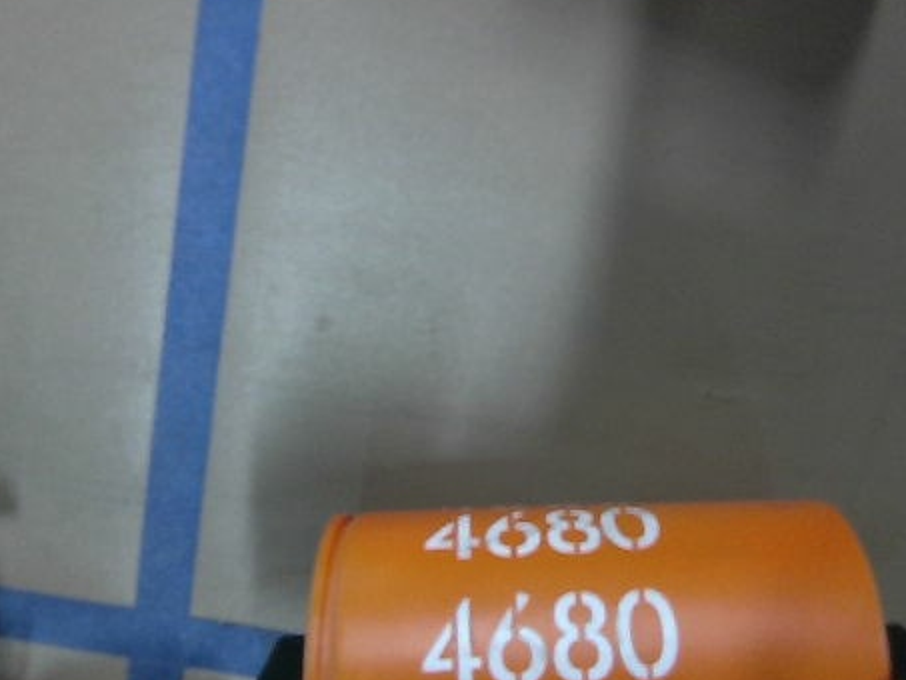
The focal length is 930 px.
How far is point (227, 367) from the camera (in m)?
0.16
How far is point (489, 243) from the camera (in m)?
0.16
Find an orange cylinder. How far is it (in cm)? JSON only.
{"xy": [611, 653], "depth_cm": 12.5}
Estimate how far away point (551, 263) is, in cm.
15.9
